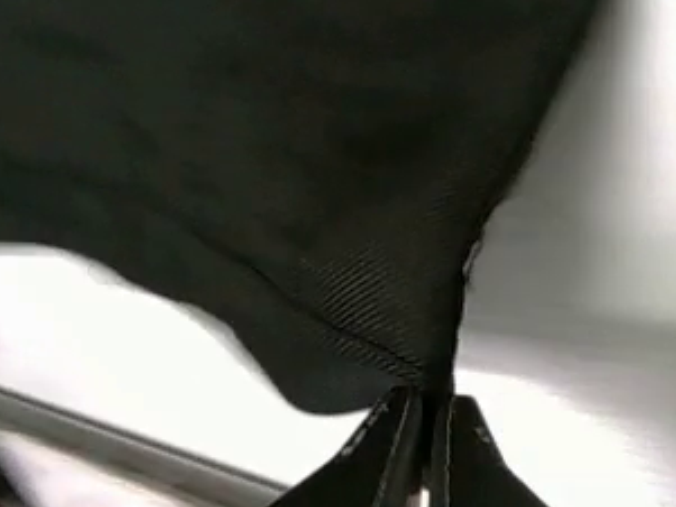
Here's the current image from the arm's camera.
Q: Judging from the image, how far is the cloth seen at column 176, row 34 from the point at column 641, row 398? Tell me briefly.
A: That's roughly 0.133 metres.
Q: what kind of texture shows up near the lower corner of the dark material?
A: fine diagonal ridges
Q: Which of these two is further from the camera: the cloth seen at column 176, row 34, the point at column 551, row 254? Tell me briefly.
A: The cloth seen at column 176, row 34 is the more distant one.
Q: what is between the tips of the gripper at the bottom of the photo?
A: a corner of the dark fabric
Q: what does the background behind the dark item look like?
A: it's a bright white and grey surface, blurry and overexposed in places, with a grey strip running along the lower left.
